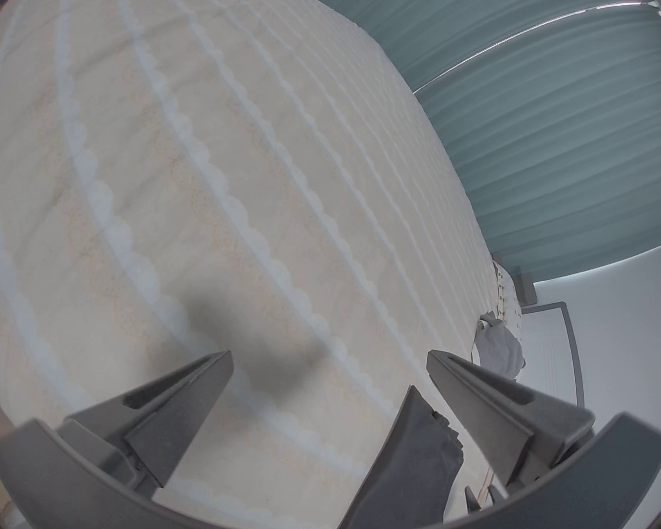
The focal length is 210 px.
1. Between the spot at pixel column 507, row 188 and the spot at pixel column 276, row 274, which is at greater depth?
the spot at pixel column 507, row 188
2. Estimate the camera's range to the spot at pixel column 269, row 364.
0.141 metres
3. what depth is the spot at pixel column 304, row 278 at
0.177 metres
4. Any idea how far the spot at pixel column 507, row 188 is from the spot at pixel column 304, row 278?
1.638 metres
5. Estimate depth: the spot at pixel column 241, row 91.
0.164 metres
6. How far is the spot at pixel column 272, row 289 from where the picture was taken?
0.155 metres
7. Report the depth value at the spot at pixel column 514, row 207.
1.167 metres
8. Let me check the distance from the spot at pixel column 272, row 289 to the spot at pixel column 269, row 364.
0.054 metres
